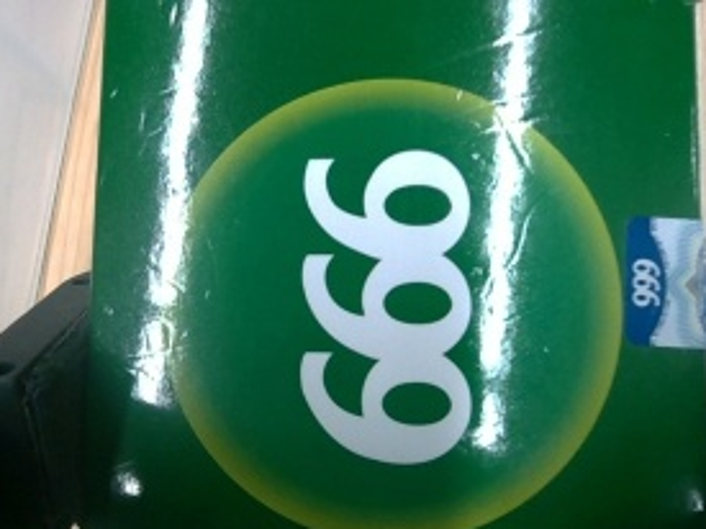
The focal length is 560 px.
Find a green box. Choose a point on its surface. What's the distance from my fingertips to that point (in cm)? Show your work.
Where the fingertips would meet: at (358, 284), depth ≈ 10.8 cm
Green box: at (396, 430), depth ≈ 6.7 cm
Forward = object depth - fingertip depth = 6.7 - 10.8 = -4.1 cm
Right of the fingertips ≈ 0.3 cm
Down from the fingertips ≈ 1.9 cm
Straight-line distance = √(forward² + right² + down²) = √((-4.1)² + 0.3² + 1.9²) = 4.5 cm
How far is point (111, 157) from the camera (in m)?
0.07
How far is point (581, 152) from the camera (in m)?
0.07
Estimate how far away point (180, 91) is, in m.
0.07
